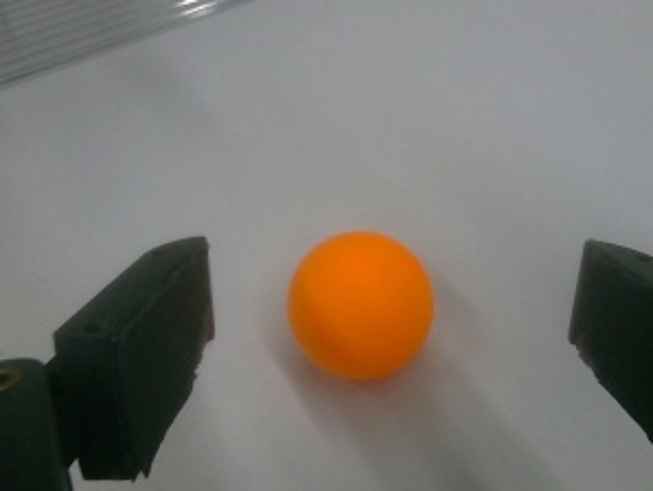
> Would you mind estimating how wide the small orange ball is?
38 mm
> distance camera the small orange ball
118 mm
